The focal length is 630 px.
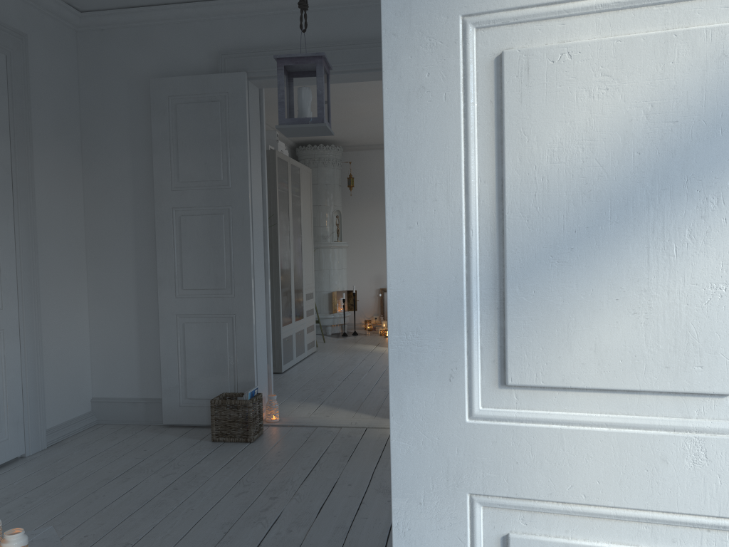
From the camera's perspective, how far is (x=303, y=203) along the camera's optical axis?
280 inches

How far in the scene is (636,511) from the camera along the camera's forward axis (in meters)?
0.89

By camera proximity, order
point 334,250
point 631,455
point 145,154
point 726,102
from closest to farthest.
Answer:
point 726,102 < point 631,455 < point 145,154 < point 334,250

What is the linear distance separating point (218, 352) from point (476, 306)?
349 cm

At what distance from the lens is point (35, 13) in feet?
12.9

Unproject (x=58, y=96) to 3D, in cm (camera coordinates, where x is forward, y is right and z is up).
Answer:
(415, -201, 124)

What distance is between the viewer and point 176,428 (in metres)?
4.27

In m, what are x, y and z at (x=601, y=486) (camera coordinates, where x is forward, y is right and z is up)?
(0.91, 0.34, -0.29)

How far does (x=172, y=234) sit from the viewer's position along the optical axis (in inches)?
167

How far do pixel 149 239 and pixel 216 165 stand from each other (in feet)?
2.37

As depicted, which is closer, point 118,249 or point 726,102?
point 726,102

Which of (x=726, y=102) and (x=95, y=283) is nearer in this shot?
(x=726, y=102)

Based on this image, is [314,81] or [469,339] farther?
[314,81]

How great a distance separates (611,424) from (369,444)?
9.95 ft

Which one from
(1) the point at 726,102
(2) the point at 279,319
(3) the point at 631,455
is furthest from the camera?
(2) the point at 279,319

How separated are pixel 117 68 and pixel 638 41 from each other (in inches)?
165

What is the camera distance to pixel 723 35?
2.72ft

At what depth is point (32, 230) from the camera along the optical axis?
3.80 meters

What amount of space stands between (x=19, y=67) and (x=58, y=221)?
96 centimetres

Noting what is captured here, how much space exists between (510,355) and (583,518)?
258mm

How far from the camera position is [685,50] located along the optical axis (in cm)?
84

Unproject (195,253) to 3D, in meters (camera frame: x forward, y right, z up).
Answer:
(4.21, -1.13, 0.21)

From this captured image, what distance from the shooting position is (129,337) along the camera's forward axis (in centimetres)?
440
